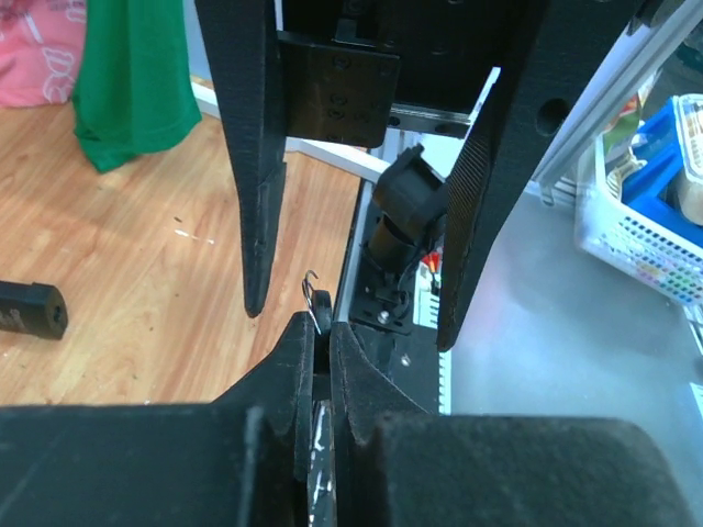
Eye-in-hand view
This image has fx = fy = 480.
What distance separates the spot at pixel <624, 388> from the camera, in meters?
0.581 m.

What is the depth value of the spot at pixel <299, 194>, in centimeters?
60.0 cm.

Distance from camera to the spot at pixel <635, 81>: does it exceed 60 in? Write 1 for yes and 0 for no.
0

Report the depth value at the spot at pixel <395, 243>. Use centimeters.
50.9 cm.

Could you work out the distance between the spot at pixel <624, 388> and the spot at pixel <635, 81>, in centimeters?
41.0 cm.

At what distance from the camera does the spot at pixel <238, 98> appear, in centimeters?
12.9 cm.

